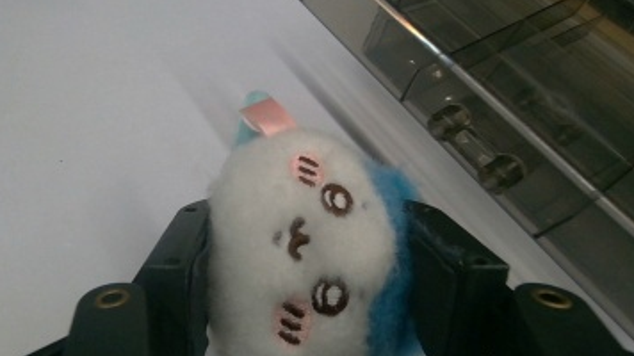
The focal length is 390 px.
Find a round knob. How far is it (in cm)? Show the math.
Pixel: (495, 173)
Edge pixels: (485, 188), (518, 159)
Apparent size = sqrt((518 - 485)^2 + (188 - 159)^2) = 44 px
True size: about 1.5 cm
Depth = focal length * true size / apparent size = 390 * 1.5 / 44 = 13.3 cm
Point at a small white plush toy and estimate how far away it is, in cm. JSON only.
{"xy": [301, 257], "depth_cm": 6.6}
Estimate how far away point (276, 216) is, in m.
0.069
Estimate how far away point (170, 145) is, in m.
0.206
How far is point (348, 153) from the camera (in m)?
0.080
